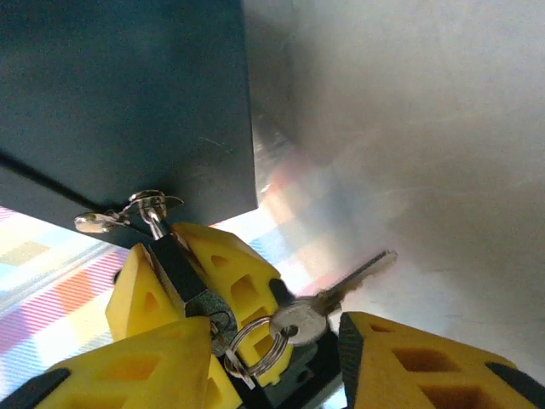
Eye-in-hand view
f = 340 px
So how far away from us is the small padlock near (180, 260) in this picture? Measure in centimetres. No need to be exact. Number only. -> 10
Is the surface at (498, 122) in excess of 3 centimeters from the lens? (Y/N) -> Y
Depth to the pale desk near (426, 128), please. Measure in centimetres. No need to be exact. Number only. -> 7
Is distance camera to the surface at (61, 341) smaller than 150 centimeters? (Y/N) -> Y
Compute the depth of the surface at (465, 142) in camera coordinates. Measure in centimetres. No need to be exact. Number only. -> 7
distance camera the surface at (538, 225)
Measure in centimetres. No need to be exact. Number only. -> 6
